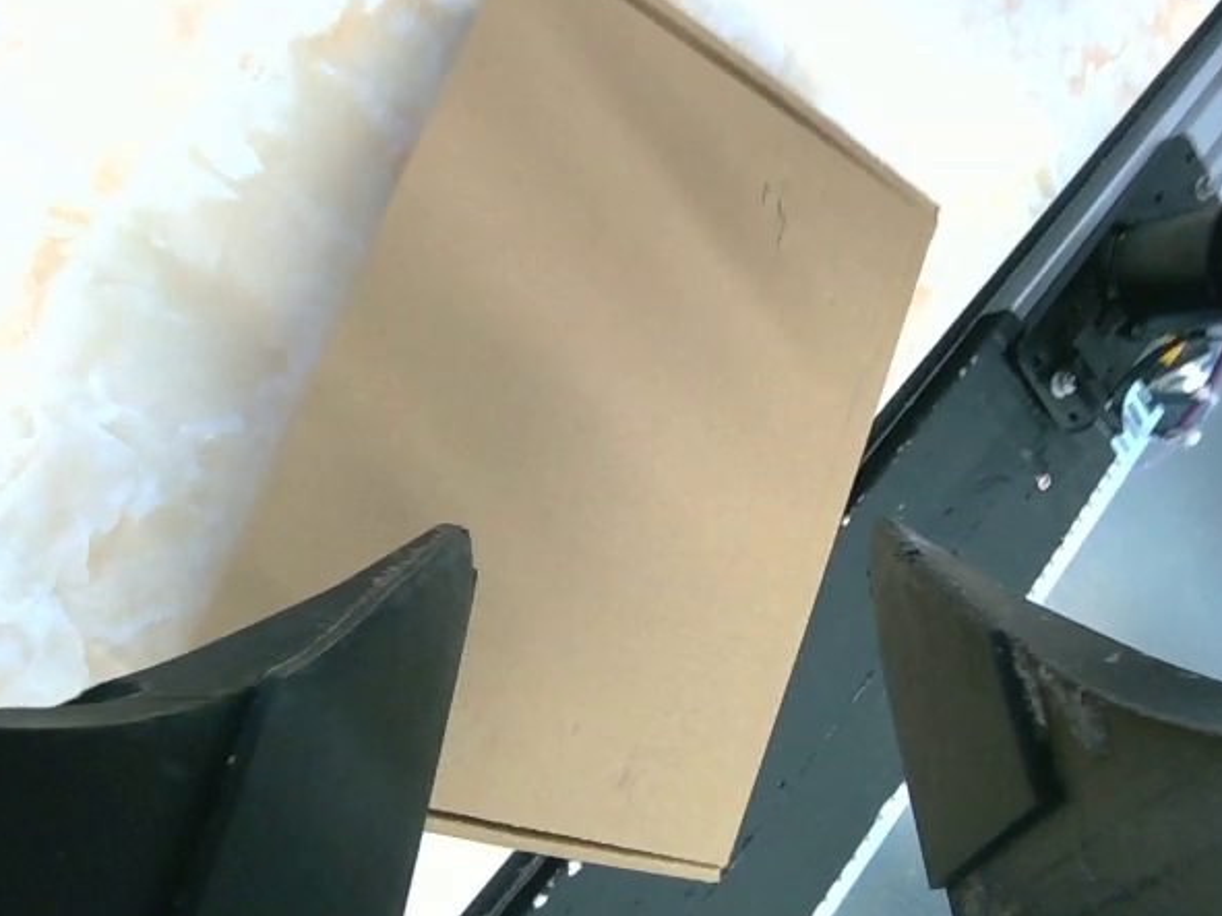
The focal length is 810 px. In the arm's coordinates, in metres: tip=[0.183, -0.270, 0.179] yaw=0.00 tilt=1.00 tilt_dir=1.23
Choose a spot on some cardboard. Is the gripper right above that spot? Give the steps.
Cardboard: at (613, 350)
Where the gripper would land: (514, 517)
Offset right in the picture ≈ 0.031 m
Offset up in the picture ≈ 0.052 m
Picture right, in the arm's axes = (cos(yaw), sin(yaw)) = (cos(0.00), sin(0.00)) = (1.000, 0.000)
Picture up, in the arm's axes = (-sin(yaw), cos(yaw)) = (0.000, 1.000)
Move = offset right × picture right + offset up × picture up = 0.031 × (1.000, 0.000) + 0.052 × (0.000, 1.000) = (0.031, 0.052) m
Target = tip + move = (0.183, -0.270) + (0.031, 0.052) = (0.214, -0.218) m
Distance to move = √(0.031² + 0.052²) = 0.061 m
Lined up (within 0.02 m)? 0.061 ≥ 0.02, so no
